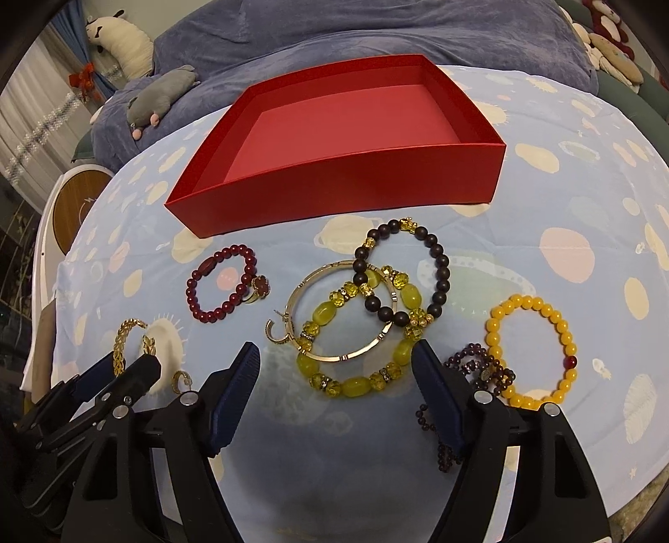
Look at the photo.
How far away from the viewer does pixel (x=439, y=122) sit?
0.208 metres
How far away from the viewer does pixel (x=381, y=438) sit?
0.108 metres
How far away from the viewer does pixel (x=322, y=112) sit?
0.264 metres
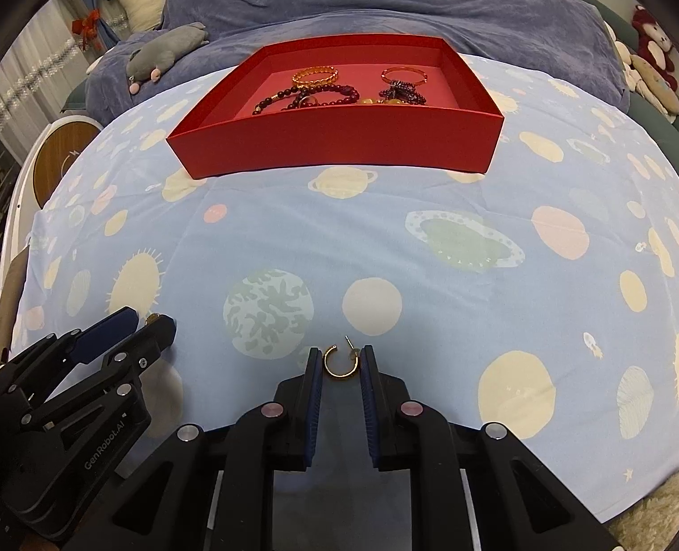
How far away from the viewer does pixel (x=554, y=179) sit?
0.164 metres
How far away from the viewer does pixel (x=261, y=334) sit?
0.136 metres
How far away from the viewer does pixel (x=136, y=453) sit?
0.106 metres
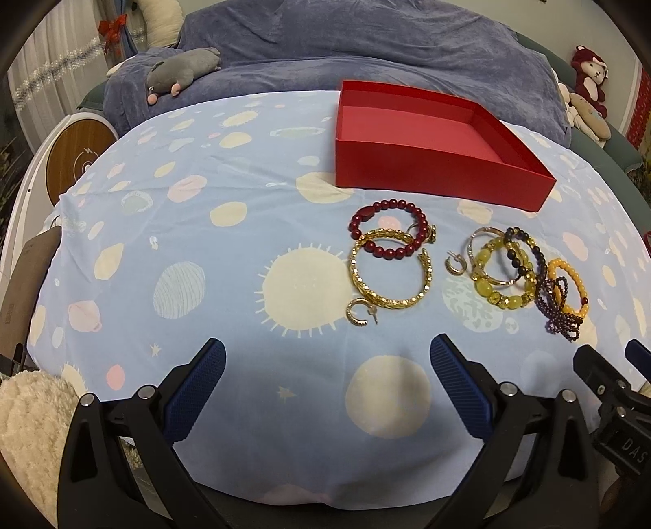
How far away from the viewer does pixel (x=337, y=84) sit?
0.723 metres
How far away from the viewer does pixel (x=193, y=432) sit?
0.105 metres
How far away from the viewer does pixel (x=199, y=236) sit?
0.191 metres
